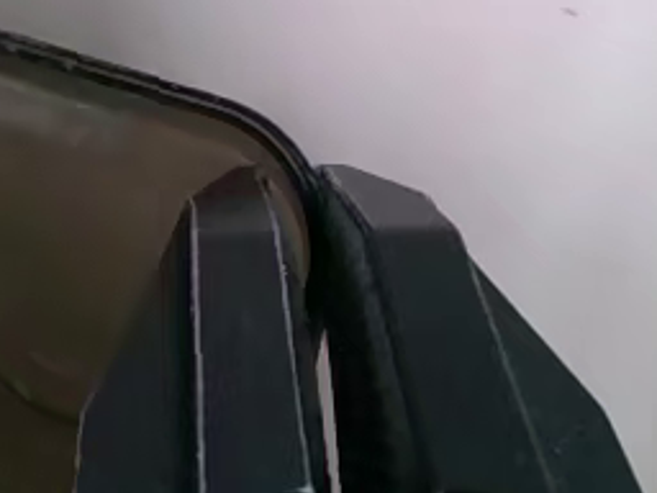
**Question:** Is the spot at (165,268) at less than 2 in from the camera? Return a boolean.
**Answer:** false

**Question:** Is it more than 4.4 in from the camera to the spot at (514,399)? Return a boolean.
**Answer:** false

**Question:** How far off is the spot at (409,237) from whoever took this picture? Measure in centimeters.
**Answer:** 8.0 cm

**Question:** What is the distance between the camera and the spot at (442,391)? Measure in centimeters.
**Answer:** 6.9 cm

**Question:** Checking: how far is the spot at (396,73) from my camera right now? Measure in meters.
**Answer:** 0.134 m

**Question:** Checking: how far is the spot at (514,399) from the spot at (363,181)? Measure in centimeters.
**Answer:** 2.8 cm

